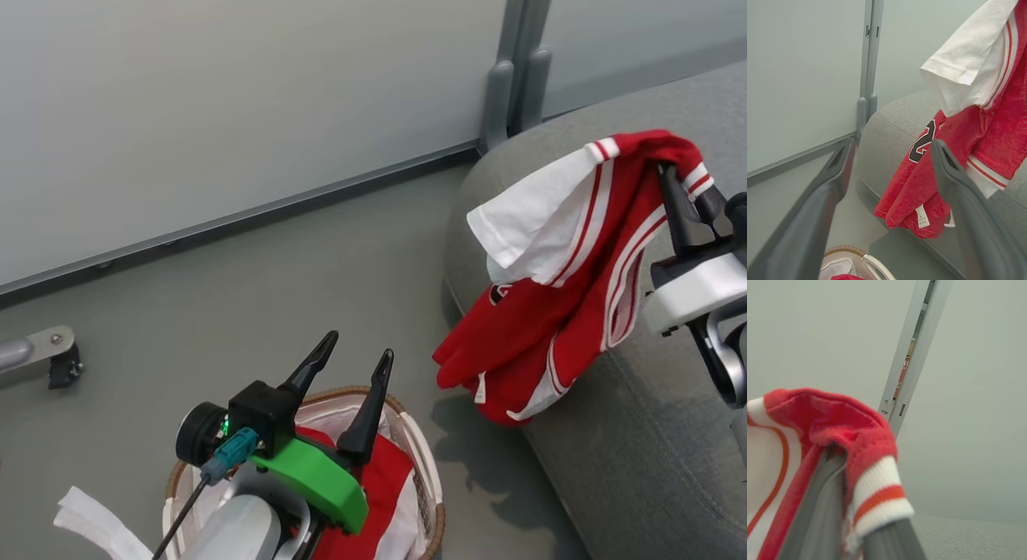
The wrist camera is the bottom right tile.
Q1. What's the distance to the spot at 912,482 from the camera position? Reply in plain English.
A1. From the viewpoint of this photo, the spot at 912,482 is 79.9 cm away.

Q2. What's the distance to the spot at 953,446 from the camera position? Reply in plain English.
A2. From the viewpoint of this photo, the spot at 953,446 is 78.6 cm away.

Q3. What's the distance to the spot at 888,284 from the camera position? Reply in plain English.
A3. From the viewpoint of this photo, the spot at 888,284 is 54.5 cm away.

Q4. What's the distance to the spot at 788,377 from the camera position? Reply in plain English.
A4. From the viewpoint of this photo, the spot at 788,377 is 56.3 cm away.

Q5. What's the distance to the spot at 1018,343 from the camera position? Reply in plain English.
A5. From the viewpoint of this photo, the spot at 1018,343 is 70.4 cm away.

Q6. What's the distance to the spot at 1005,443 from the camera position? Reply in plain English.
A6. From the viewpoint of this photo, the spot at 1005,443 is 83.8 cm away.

